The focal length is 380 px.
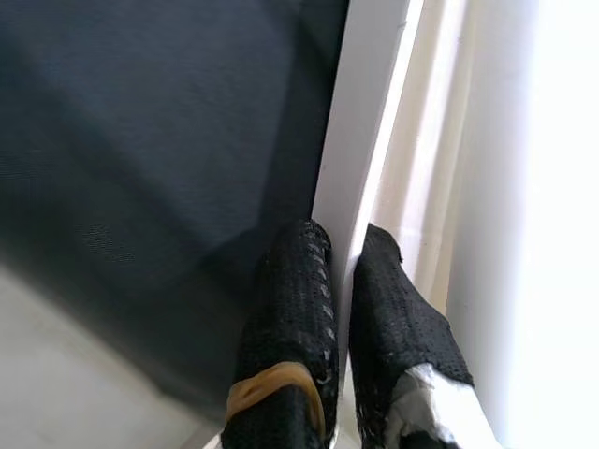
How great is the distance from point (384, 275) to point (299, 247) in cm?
1.6

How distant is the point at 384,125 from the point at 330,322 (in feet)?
0.132

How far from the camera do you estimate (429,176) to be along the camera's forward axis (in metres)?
0.125

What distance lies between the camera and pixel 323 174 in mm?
96

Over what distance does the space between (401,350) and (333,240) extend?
0.029m

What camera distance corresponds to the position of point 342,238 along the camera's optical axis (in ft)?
0.261

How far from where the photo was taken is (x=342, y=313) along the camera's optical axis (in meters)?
0.075

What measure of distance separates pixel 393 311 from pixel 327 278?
0.013 meters

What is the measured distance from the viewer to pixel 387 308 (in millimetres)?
64

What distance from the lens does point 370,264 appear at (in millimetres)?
72

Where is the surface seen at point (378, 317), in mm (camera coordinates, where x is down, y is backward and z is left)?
(16, -63, -13)

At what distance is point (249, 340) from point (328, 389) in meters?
0.014

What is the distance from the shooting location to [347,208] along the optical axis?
0.080 metres

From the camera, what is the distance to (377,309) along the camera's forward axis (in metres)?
0.065

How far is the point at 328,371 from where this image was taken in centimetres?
5.8

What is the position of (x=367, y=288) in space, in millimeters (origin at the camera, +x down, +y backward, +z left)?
(12, -68, -12)

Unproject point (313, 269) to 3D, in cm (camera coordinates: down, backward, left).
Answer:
(0.9, -6.8, -0.2)
